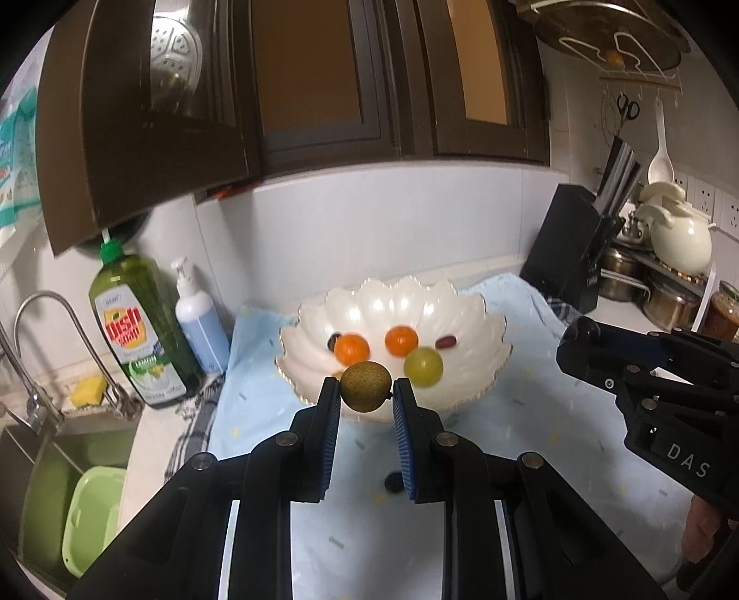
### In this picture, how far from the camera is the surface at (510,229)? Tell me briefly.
523 mm, roughly.

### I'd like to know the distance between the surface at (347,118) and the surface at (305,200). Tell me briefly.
About 245 mm.

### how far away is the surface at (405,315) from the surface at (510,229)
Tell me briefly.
Roughly 311 mm in a straight line.

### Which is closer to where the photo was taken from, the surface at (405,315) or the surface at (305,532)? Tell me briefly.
The surface at (305,532), by the look of it.

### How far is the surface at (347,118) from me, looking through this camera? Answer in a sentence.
Its depth is about 470 mm.

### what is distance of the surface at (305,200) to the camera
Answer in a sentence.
That's 385 mm.

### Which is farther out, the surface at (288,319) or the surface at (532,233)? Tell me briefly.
The surface at (532,233), I'd say.

